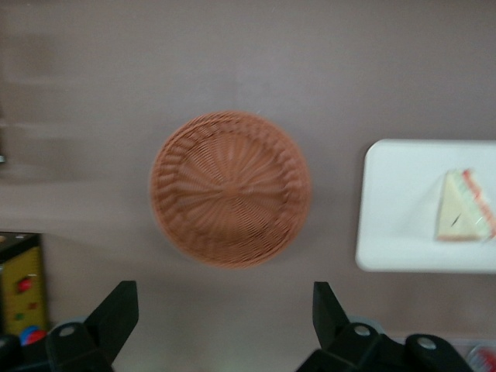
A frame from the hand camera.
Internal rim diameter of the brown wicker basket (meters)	0.27
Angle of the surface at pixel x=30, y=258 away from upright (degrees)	3
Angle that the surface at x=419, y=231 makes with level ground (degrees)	0
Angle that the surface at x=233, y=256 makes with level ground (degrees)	52
